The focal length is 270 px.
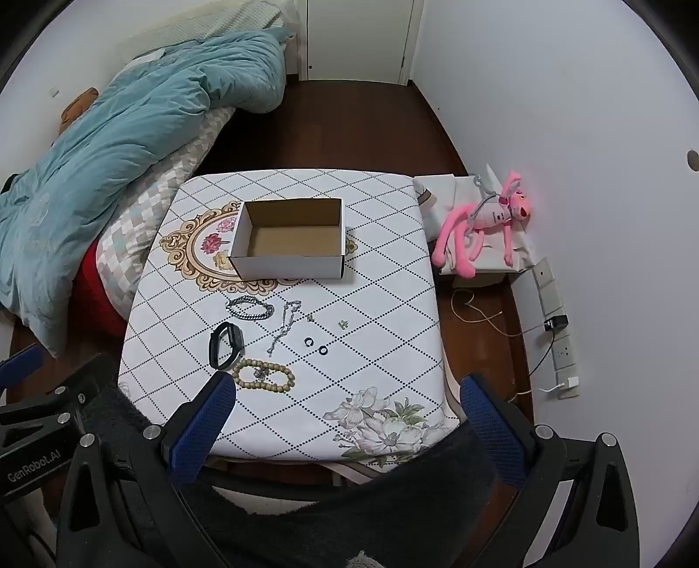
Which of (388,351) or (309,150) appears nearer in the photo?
(388,351)

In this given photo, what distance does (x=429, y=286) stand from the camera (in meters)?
0.459

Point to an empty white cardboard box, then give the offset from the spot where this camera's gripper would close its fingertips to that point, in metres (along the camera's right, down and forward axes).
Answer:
[291,238], offset (-0.105, -0.145, 0.354)

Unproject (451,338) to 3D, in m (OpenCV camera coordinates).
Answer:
(0.364, 0.145, 0.889)

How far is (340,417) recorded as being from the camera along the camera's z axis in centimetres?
36.4

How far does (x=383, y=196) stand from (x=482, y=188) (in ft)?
1.888

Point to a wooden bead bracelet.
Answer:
(263, 377)

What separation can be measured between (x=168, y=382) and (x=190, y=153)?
0.631 m

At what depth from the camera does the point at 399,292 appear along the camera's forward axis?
1.486 feet

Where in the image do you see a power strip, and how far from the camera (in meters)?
[564,352], 0.593 meters

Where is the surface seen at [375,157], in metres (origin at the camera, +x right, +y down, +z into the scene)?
(0.148, -0.730, 1.275)

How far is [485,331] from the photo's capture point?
2.962 ft

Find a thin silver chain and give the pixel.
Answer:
(287, 325)

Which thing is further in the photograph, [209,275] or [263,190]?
[263,190]

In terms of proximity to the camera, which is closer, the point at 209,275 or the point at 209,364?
the point at 209,364

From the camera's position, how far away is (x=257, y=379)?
379 millimetres

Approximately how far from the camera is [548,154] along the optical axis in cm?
57.8

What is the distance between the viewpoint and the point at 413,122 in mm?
1490

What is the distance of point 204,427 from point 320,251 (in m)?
0.416

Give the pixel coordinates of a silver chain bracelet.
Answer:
[250,308]

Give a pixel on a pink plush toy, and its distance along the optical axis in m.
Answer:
[485, 223], 0.815 m

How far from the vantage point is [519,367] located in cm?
81.0

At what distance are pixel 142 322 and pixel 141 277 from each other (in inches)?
4.01
